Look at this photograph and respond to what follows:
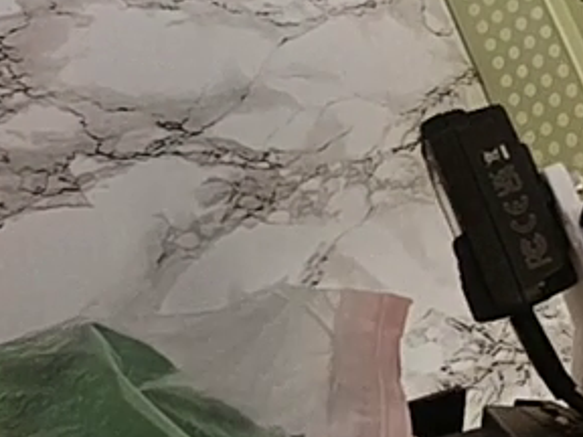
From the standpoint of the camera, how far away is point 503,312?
0.152 metres

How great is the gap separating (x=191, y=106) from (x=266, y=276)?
9.4 centimetres

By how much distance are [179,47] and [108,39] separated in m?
0.040

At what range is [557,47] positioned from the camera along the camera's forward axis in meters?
0.422

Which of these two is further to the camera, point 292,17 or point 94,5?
point 292,17

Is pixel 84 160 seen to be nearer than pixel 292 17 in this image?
Yes

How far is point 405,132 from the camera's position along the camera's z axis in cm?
42.2

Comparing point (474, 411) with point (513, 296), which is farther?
point (474, 411)

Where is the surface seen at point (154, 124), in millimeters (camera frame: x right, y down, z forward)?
(-67, -46, 330)

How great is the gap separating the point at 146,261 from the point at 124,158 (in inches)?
1.98

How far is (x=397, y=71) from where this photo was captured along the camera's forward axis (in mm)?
439

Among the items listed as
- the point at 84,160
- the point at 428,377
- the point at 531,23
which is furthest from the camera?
the point at 531,23

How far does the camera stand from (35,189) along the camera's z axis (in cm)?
28.8

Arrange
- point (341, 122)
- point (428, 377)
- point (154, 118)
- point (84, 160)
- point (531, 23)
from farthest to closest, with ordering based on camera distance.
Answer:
1. point (531, 23)
2. point (341, 122)
3. point (428, 377)
4. point (154, 118)
5. point (84, 160)

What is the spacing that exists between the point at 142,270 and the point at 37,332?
0.188 feet

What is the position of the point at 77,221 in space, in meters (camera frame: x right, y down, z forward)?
(-0.095, 0.001, 0.294)

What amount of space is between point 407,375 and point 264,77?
0.182 metres

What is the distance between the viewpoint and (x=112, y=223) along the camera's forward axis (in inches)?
11.90

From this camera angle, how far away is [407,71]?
44.3 centimetres

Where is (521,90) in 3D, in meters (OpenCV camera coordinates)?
(0.160, -0.092, 0.455)

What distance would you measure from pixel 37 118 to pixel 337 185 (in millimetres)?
166

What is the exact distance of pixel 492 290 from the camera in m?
0.153

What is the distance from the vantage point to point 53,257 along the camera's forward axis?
11.14 inches
